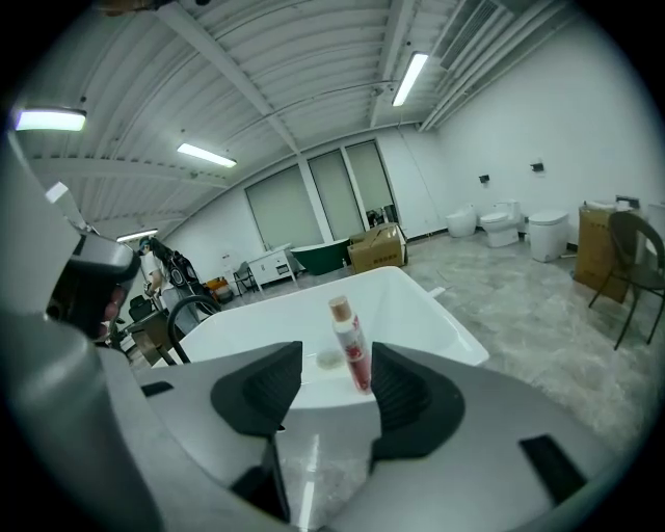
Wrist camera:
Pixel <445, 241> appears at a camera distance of 273.9 centimetres.
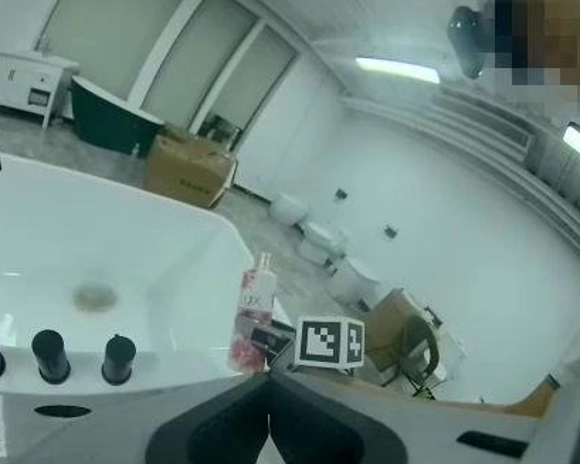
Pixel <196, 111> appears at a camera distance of 308.6 centimetres.
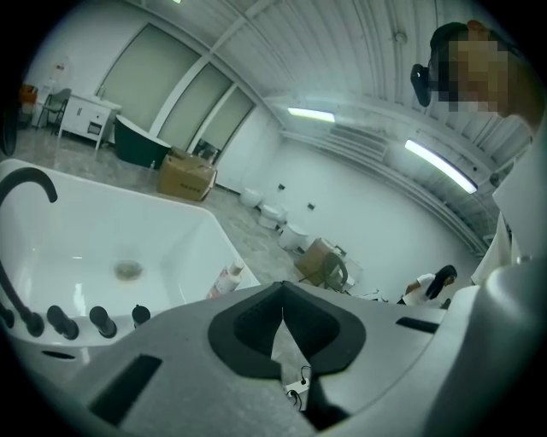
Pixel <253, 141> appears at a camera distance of 357.5 centimetres.
